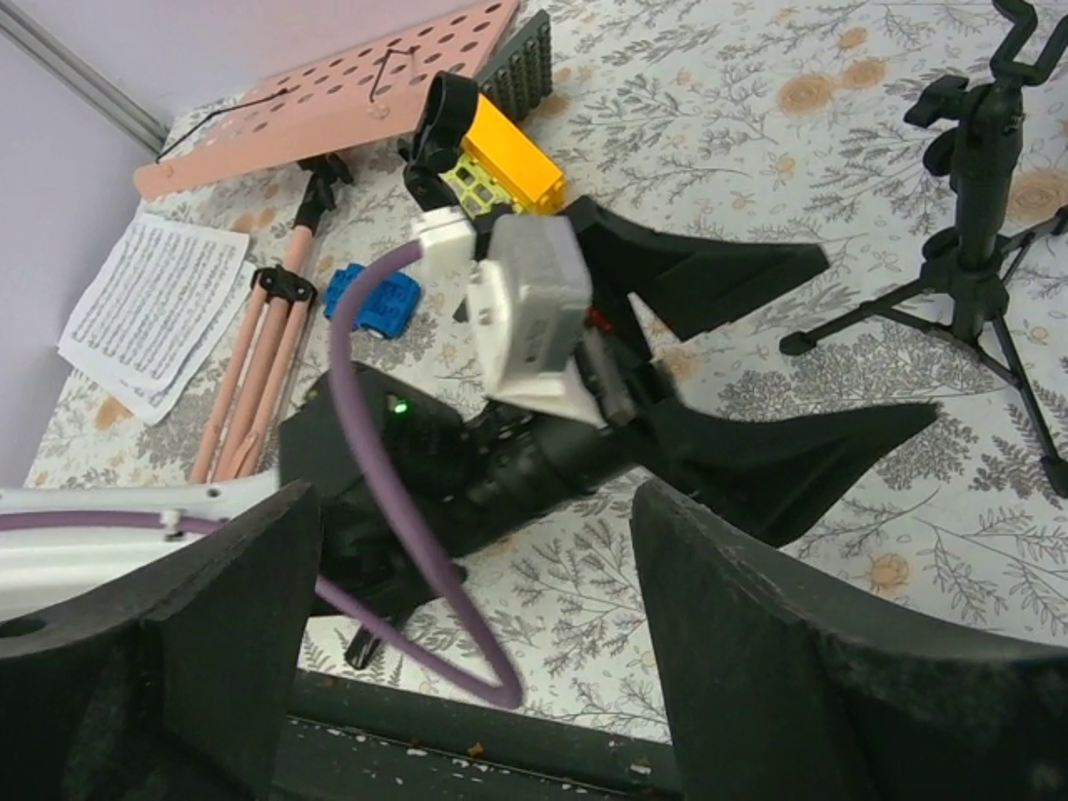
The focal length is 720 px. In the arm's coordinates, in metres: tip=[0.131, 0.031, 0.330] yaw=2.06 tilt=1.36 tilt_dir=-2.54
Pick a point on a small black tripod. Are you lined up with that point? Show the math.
Small black tripod: at (975, 151)
Where the gripper would land if it went straight down: (758, 666)
Gap right in the image ~ 0.140 m
Gap up in the image ~ 0.163 m
Image right, in the arm's axes = (cos(yaw), sin(yaw)) = (cos(2.06), sin(2.06)) = (-0.470, 0.883)
Image up, in the arm's axes = (-sin(yaw), cos(yaw)) = (-0.883, -0.470)
Move = gap right * image right + gap up * image up = 0.140 * (-0.470, 0.883) + 0.163 * (-0.883, -0.470) = (-0.210, 0.047) m
Goal = tip + move = (0.131, 0.031) + (-0.210, 0.047) = (-0.079, 0.078) m
Length of the move = sqrt((-0.210)**2 + 0.047**2) = 0.215 m
Lined up (within 0.02 m)? 0.215 >= 0.02, so no
